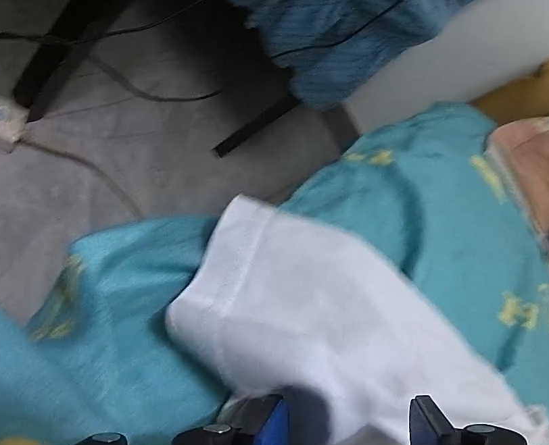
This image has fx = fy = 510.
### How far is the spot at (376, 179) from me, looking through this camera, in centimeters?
36.9 centimeters

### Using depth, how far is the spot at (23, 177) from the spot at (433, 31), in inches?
22.8 inches

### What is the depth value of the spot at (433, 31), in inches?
26.0 inches

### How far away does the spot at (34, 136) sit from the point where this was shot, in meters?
0.623 meters

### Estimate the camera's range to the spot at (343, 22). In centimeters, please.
67.3 centimeters

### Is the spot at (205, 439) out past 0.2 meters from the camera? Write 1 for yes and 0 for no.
0

